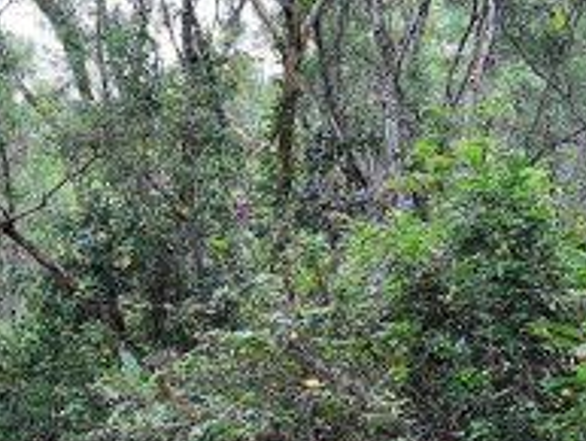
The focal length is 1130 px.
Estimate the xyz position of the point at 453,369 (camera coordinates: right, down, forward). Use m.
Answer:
(0.84, 0.78, 5.88)

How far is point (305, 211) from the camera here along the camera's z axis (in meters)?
9.31

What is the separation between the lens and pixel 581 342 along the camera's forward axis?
545 cm

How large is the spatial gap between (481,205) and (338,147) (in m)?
4.46

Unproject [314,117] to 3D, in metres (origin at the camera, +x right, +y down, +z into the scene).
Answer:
(0.23, -1.13, 12.57)

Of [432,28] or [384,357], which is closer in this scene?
[384,357]

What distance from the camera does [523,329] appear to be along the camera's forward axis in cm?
583

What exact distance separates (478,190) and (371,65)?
11.9 metres

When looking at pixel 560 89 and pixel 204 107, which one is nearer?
pixel 204 107

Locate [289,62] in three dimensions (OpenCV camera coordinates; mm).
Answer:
(-26, -1218, 8895)

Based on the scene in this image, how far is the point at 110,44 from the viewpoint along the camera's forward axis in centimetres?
1100

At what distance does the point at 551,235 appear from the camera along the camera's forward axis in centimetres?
600

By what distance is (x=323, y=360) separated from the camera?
5.92m

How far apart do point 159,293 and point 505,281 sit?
5.37 meters

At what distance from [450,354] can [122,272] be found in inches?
221

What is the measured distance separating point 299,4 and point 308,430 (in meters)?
4.86

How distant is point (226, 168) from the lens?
10108 mm

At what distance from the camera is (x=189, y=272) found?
34.2 feet

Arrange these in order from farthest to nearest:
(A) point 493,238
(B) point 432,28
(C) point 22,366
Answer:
(B) point 432,28 → (C) point 22,366 → (A) point 493,238

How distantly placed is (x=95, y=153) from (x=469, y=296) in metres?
5.55

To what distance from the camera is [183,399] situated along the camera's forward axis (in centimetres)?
657

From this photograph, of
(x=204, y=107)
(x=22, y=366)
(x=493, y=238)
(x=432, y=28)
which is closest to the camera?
(x=493, y=238)

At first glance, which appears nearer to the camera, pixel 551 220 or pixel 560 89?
pixel 551 220
